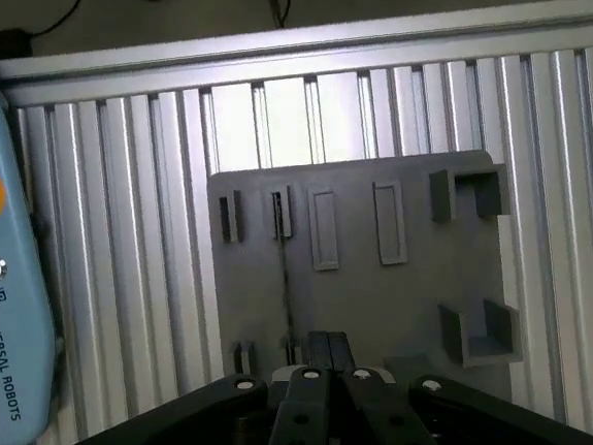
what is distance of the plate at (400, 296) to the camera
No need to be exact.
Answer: Roughly 11 inches from the viewpoint.
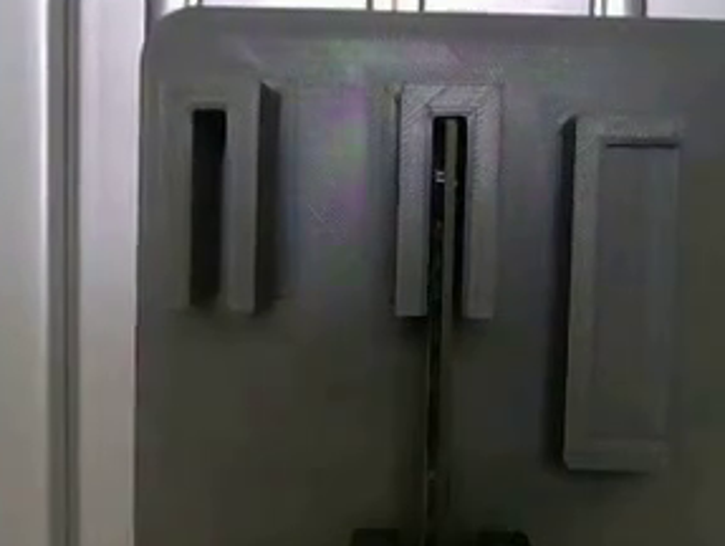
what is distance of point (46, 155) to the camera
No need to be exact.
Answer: Roughly 7 inches from the viewpoint.
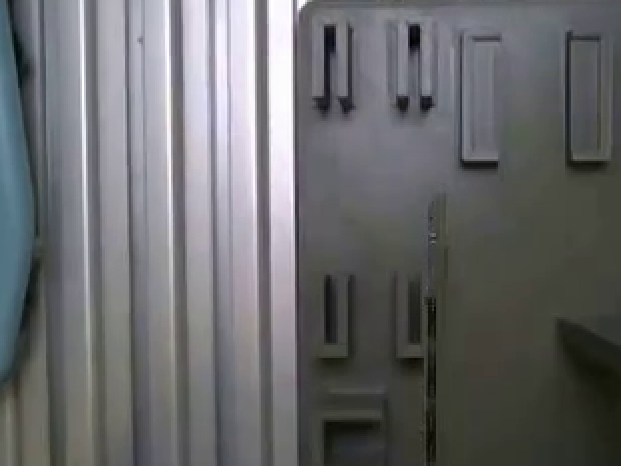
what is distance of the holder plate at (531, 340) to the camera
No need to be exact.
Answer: Roughly 14 inches from the viewpoint.
